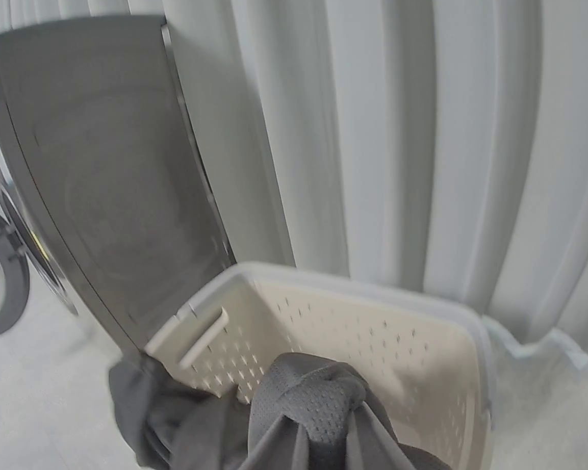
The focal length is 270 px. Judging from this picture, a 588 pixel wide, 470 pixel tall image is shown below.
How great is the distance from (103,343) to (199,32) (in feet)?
2.56

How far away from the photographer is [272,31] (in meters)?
0.43

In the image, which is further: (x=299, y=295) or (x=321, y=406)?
(x=299, y=295)

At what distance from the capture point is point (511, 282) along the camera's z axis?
1.603 feet

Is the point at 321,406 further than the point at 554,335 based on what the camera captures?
No

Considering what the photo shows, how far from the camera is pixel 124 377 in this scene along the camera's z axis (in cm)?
24.1

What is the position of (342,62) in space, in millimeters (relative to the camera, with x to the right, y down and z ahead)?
(86, -334, 458)

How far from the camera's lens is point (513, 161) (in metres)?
0.36

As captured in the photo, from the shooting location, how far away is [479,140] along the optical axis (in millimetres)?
365

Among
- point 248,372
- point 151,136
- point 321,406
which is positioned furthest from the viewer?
point 151,136

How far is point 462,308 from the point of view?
0.27m

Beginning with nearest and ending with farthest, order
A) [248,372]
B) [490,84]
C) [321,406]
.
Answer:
1. [321,406]
2. [490,84]
3. [248,372]

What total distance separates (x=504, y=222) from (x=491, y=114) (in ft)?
0.70

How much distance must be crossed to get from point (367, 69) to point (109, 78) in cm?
47.5

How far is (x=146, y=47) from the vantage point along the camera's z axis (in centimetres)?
46.8

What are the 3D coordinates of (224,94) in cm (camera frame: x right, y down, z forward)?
(-16.6, -32.8, 58.1)

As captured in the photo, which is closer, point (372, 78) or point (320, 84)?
point (372, 78)

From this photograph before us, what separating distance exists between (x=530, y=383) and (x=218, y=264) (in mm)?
868

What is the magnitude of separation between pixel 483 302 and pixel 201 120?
0.81m

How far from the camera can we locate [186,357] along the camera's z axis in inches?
13.78

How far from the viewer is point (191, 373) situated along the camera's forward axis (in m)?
0.35

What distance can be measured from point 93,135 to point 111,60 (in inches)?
6.11

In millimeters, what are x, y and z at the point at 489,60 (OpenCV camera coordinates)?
(281, -269, 294)
